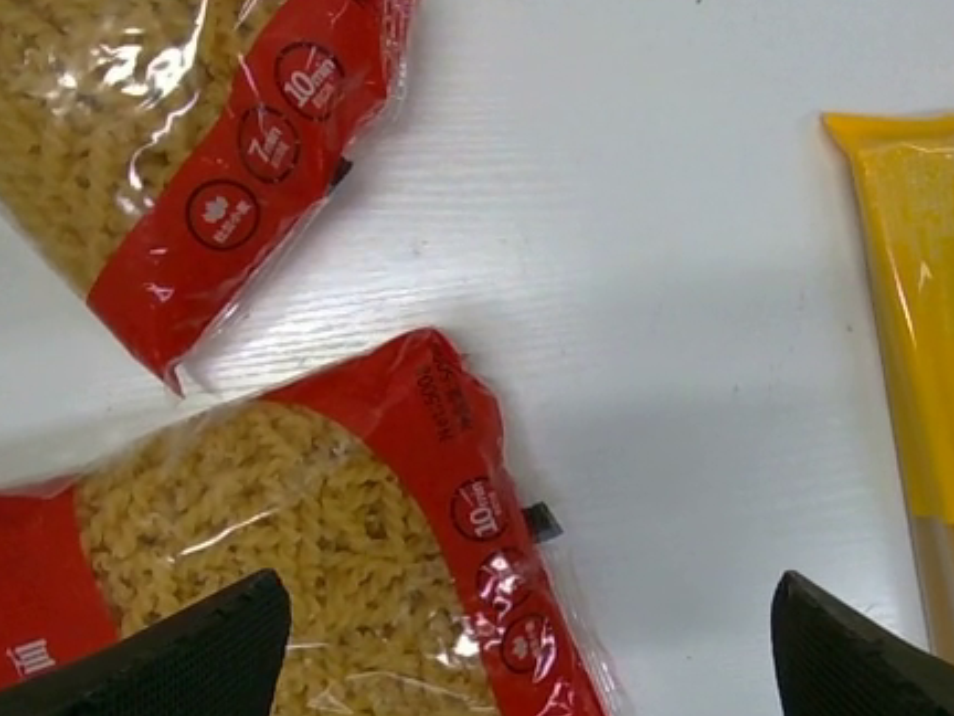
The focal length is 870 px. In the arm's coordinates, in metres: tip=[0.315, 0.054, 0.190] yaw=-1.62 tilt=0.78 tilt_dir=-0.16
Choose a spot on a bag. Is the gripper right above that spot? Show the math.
Bag: pixel (433, 679)
Where the gripper would land: (496, 489)
Offset right in the image ≈ -0.022 m
Offset up in the image ≈ -0.067 m
Image right, in the arm's axes = (cos(yaw), sin(yaw)) = (cos(-1.62), sin(-1.62)) = (-0.049, -0.999)
Image up, in the arm's axes = (-sin(yaw), cos(yaw)) = (0.999, -0.049)
Move = offset right * image right + offset up * image up = -0.022 * (-0.049, -0.999) + (-0.067) * (0.999, -0.049) = (-0.066, 0.025) m
Target = tip + move = (0.315, 0.054) + (-0.066, 0.025) = (0.249, 0.079) m
Length of the move = sqrt((-0.066)^2 + 0.025^2) = 0.071 m
Lined up (within 0.02 m)? 0.071 >= 0.02, so no
